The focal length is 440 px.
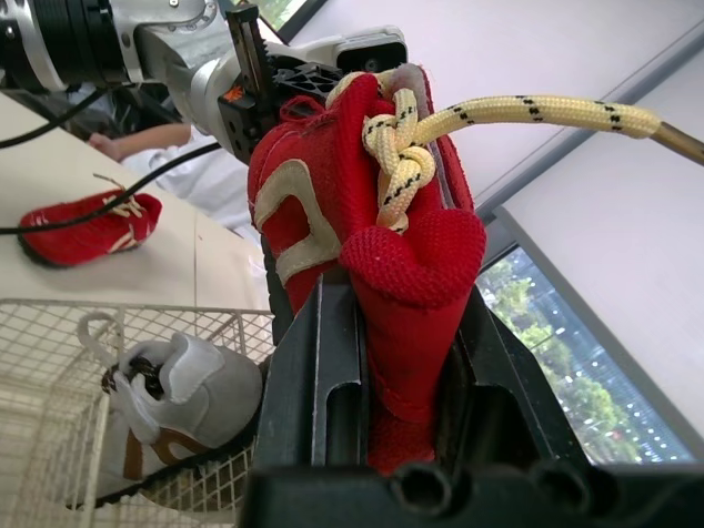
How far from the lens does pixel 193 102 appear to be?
0.773 ft

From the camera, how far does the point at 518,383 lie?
0.062 meters

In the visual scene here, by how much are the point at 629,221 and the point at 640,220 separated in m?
0.019

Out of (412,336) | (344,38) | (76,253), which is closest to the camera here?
(412,336)

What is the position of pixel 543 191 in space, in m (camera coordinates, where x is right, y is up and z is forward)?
(0.430, 0.165, 0.956)

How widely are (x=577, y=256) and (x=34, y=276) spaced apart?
3.048 ft

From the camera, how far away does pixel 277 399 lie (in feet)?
0.198

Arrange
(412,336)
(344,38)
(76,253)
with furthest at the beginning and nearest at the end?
(76,253) → (344,38) → (412,336)

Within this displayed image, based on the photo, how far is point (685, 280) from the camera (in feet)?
2.584

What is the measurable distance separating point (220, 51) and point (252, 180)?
0.146 m

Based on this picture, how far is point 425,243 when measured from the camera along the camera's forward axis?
6.9cm

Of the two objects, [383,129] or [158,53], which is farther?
[158,53]

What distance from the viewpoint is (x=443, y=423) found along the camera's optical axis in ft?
0.231

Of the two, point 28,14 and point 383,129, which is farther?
point 28,14

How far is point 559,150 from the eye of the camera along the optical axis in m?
0.957

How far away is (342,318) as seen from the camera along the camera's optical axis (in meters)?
0.069

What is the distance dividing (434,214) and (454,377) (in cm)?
2.7

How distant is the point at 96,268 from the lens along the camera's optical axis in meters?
0.452

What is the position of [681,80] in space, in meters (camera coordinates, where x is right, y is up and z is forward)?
(0.664, 0.371, 0.845)

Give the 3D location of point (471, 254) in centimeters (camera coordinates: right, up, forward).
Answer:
(1.8, 0.2, 6.4)

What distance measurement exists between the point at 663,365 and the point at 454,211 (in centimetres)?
93.3
